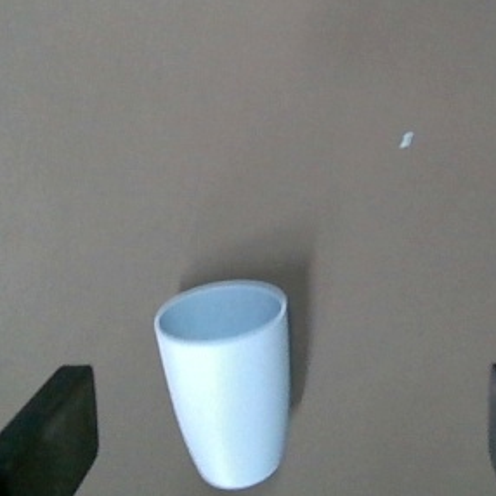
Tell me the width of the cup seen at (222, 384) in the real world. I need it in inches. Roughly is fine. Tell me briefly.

Side to side, the width of the cup seen at (222, 384) is about 3 in.

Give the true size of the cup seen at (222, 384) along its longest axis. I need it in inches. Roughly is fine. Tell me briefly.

The true length of the cup seen at (222, 384), not its pixel size, is 5 in.

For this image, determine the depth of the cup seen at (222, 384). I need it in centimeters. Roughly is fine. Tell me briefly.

The distance between the lens and the cup seen at (222, 384) is 39 cm.

